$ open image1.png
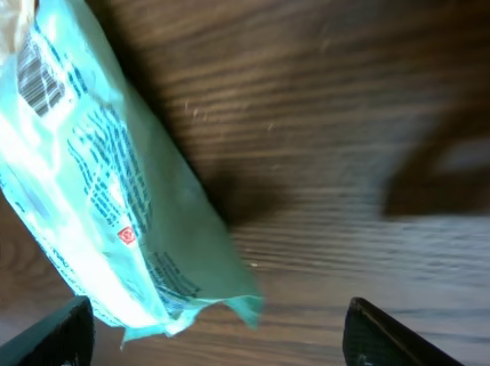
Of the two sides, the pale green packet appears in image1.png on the left.
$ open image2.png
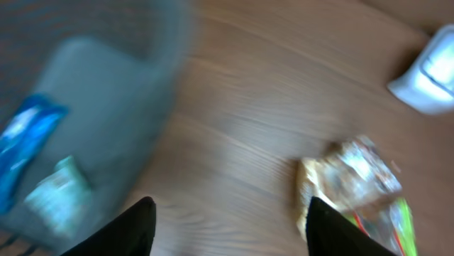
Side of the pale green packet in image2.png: left.
